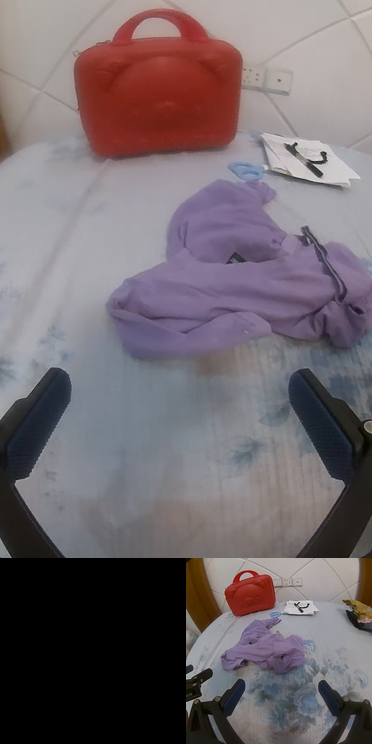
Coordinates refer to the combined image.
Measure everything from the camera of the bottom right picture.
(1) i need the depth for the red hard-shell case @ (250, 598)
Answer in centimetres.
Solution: Depth: 42.1 centimeters.
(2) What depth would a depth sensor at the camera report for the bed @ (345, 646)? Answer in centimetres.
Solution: 28.4 centimeters from the camera.
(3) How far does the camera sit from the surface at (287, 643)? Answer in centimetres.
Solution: 27.1 centimeters, roughly.
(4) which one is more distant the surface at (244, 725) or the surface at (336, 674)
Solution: The surface at (336, 674), it's more distant.
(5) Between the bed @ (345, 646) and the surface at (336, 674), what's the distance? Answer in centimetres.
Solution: ~14.2 centimeters
